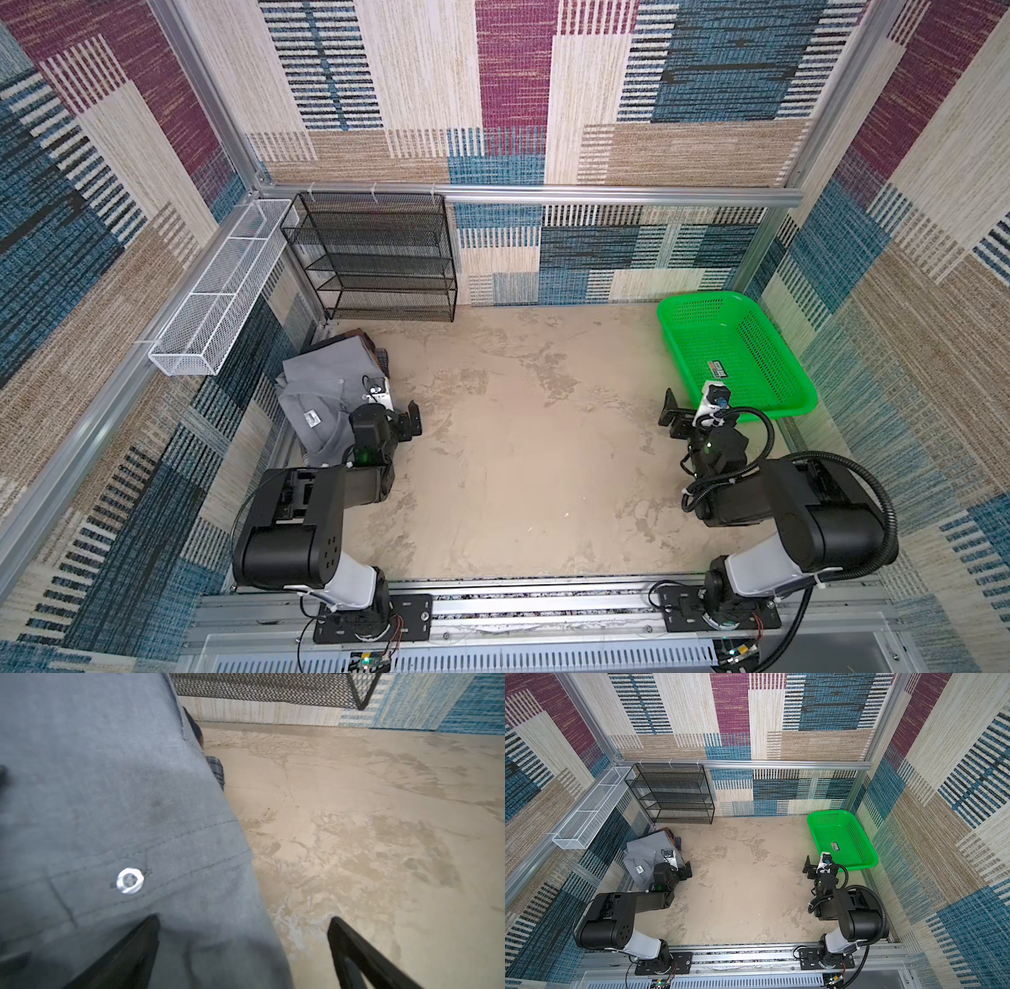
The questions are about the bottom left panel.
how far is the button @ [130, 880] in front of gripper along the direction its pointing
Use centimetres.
0.5 centimetres
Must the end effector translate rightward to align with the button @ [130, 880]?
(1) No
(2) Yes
1
